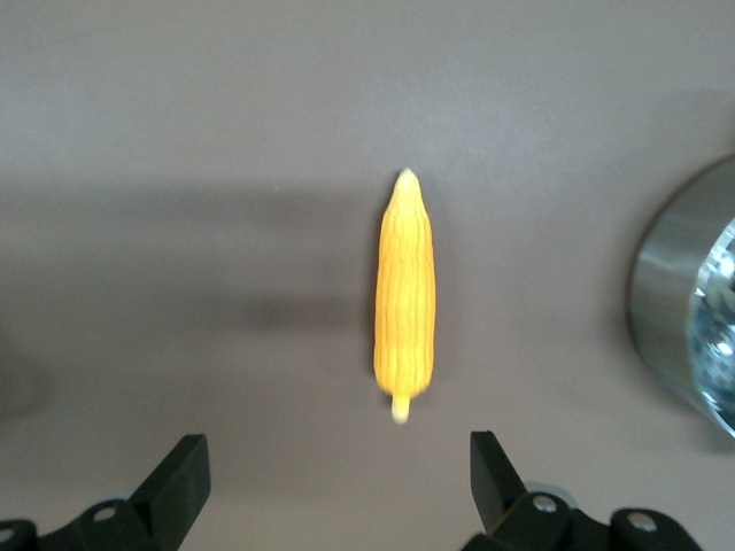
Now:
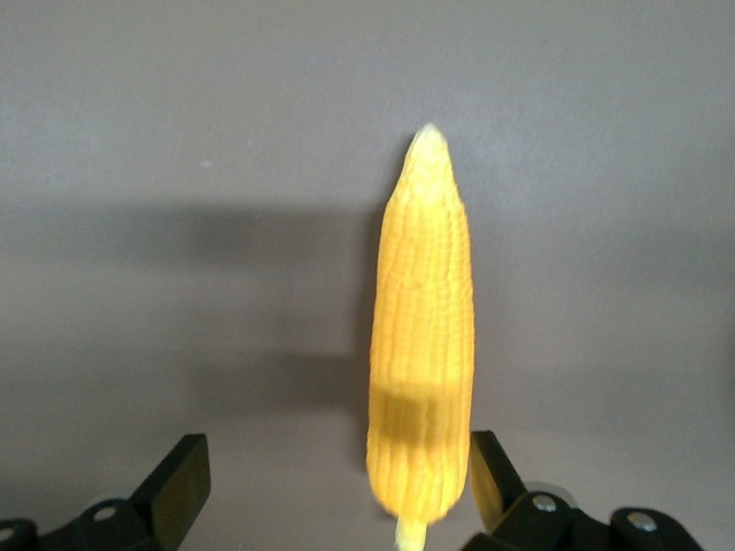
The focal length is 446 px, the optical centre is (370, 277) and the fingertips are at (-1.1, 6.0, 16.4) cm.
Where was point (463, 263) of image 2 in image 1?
[427, 250]
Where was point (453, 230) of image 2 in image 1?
[421, 230]
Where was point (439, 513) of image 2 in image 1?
[415, 390]
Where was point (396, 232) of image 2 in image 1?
[389, 232]
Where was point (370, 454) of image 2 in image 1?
[375, 357]
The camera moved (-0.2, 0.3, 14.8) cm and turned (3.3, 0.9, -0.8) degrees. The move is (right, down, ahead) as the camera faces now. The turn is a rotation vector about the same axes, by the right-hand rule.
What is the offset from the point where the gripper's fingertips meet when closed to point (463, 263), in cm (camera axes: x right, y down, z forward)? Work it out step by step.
Match in image 1: (427, 250)
Lens distortion: small
Without the rotation = (427, 250) rotated by (-3.3, -0.9, 0.8) degrees = (420, 276)
Shift in x = 420 - 463 = -43 px
Pixels from centre = 420 - 370 = 50 px
Depth = (focal length * move right - pixels from centre * move ahead) / shift = (446 * (-0.2) - 50 * 14.8) / (-43) = (-89.2 - 740) / (-43) = -829.2 / (-43) = 19.3 cm
Right of the camera = (x - centre x) * depth / focal length = (463 - 370) * 19.3 / 446 = 4.0 cm
Down from the camera = (y - centre y) * depth / focal length = (263 - 277) * 19.3 / 446 = -0.6 cm
From the fingertips = (right, down, depth) - fingertips = (4.0, -0.6, 19.3) - (-1.1, 6.0, 16.4) = (5.1, -6.6, 2.9) cm
Between the fingers? no
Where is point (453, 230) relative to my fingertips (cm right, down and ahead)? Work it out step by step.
Match in image 1: (421, 230)
Lens distortion: small
Without the rotation = (421, 230) rotated by (-3.3, -0.9, 0.8) degrees = (414, 257)
Shift in x = 414 - 453 = -39 px
Pixels from centre = 414 - 370 = 44 px
Depth = (focal length * move right - pixels from centre * move ahead) / shift = (446 * (-0.2) - 44 * 14.8) / (-39) = (-89.2 - 651.2) / (-39) = -740.4 / (-39) = 19.0 cm
Right of the camera = (x - centre x) * depth / focal length = (453 - 370) * 19.0 / 446 = 3.5 cm
Down from the camera = (y - centre y) * depth / focal length = (230 - 277) * 19.0 / 446 = -2.0 cm
From the fingertips = (right, down, depth) - fingertips = (3.5, -2.0, 19.0) - (-1.1, 6.0, 16.4) = (4.6, -8.0, 2.6) cm
Between the fingers? no
